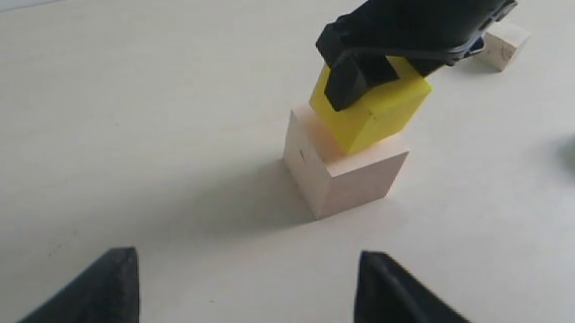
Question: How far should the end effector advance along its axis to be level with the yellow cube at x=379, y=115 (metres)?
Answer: Looks like 0.262 metres.

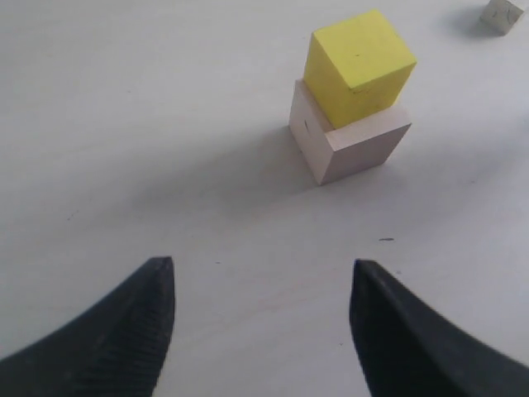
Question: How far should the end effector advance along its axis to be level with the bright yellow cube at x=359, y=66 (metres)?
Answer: Looks like 0.215 metres.

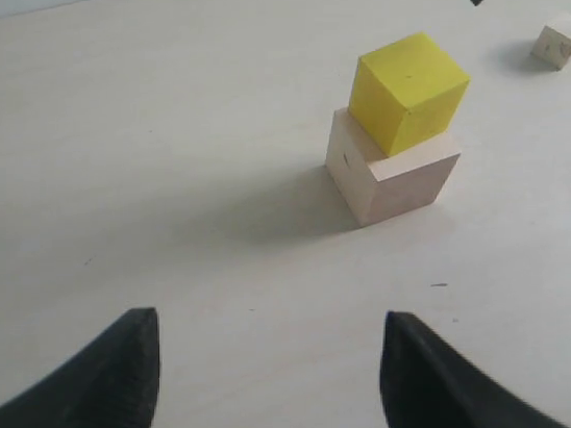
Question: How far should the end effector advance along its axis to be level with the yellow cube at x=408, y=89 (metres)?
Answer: Looks like 0.282 metres.

